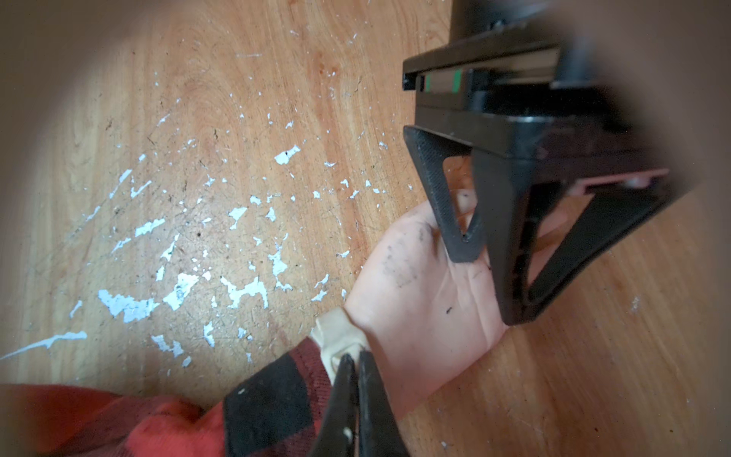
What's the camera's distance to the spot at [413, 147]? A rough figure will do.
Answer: 0.13 meters.
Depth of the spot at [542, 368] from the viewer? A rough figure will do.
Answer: 0.17 meters.
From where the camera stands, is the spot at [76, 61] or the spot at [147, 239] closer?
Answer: The spot at [147, 239].
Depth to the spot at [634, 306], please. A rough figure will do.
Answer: 0.18 meters.
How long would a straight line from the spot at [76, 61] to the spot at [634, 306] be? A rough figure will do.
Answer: 0.46 meters.
